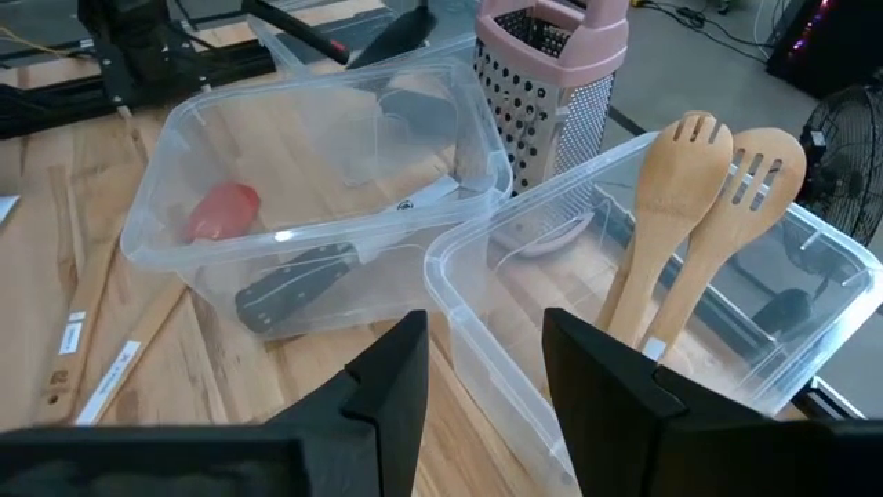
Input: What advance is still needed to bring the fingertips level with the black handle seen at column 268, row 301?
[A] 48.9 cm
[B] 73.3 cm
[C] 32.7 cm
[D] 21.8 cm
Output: D
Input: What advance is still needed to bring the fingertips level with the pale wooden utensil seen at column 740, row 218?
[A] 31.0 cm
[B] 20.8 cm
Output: B
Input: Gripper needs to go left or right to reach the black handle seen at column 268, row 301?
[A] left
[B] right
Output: A
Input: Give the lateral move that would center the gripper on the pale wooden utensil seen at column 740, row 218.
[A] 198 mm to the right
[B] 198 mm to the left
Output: A
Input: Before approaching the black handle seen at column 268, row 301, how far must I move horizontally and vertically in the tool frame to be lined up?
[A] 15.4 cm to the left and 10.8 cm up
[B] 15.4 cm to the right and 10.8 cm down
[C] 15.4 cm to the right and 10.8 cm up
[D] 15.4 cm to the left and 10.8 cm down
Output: D
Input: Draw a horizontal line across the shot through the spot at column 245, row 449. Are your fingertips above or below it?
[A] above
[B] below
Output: A
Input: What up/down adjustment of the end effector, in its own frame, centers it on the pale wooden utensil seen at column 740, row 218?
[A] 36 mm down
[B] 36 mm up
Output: A
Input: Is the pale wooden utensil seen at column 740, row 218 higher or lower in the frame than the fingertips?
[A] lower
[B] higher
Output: B
